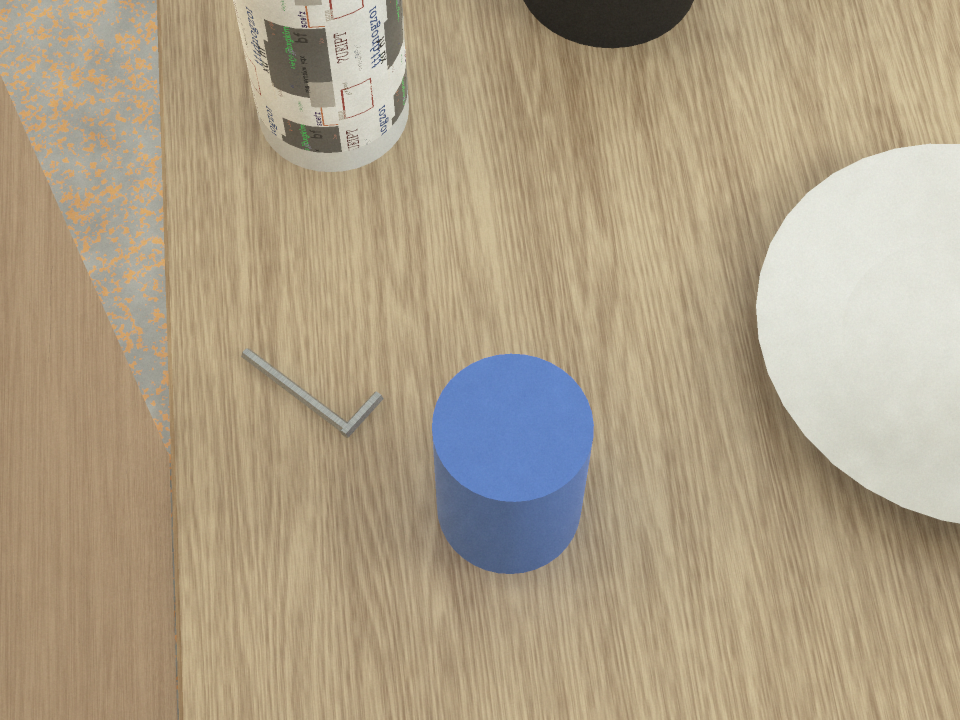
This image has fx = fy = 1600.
Prompt: Is the cylinder at (511, 461) more remote from the camera than the spot at (594, 456)? Reply YES or NO.
Response: NO

Prompt: I need the actual distance from the cylinder at (511, 461) to the spot at (316, 629), not the on-screen one.
Response: 4.4 inches

Prompt: Work out how far the spot at (365, 301) is from the camera's viewpoint.
Response: 26.3 inches

Prompt: Guess how far the hex key at (311, 400) is from the lens.
Response: 25.3 inches

Prompt: At what distance from the camera does the spot at (778, 382) appear?
Response: 24.7 inches

Prompt: Camera-to-spot at (170, 139) range?
Response: 27.7 inches

Prompt: Estimate how far from the lens the spot at (370, 156) is.
Response: 27.3 inches

